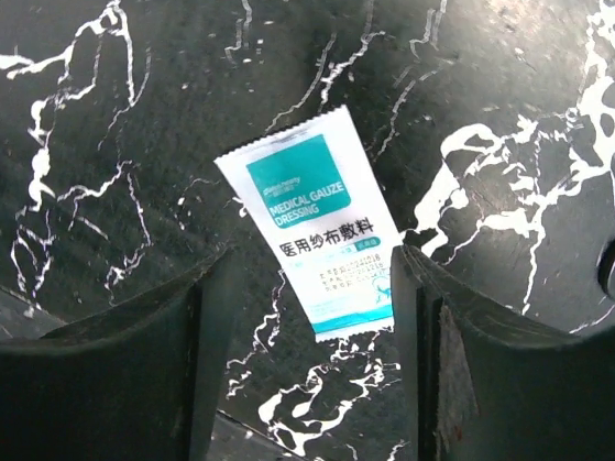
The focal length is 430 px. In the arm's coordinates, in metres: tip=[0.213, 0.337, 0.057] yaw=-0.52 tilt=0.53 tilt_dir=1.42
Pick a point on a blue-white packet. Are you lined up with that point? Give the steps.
Blue-white packet: at (303, 179)
Spot straight below the gripper: (337, 208)
Error right in the image ≈ -0.014 m
Error up in the image ≈ 0.013 m
Image right, in the arm's axes = (cos(yaw), sin(yaw)) = (cos(-0.52), sin(-0.52)) = (0.868, -0.497)
Image up, in the arm's axes = (-sin(yaw), cos(yaw)) = (0.497, 0.868)
Move = error right · image right + error up · image up = -0.014 · (0.868, -0.497) + 0.013 · (0.497, 0.868) = (-0.006, 0.018) m
New position = tip + move = (0.213, 0.337) + (-0.006, 0.018) = (0.207, 0.355) m
Length of the move = √((-0.006)² + 0.018²) = 0.019 m
Lined up (within 0.02 m)? 0.019 < 0.02, so yes
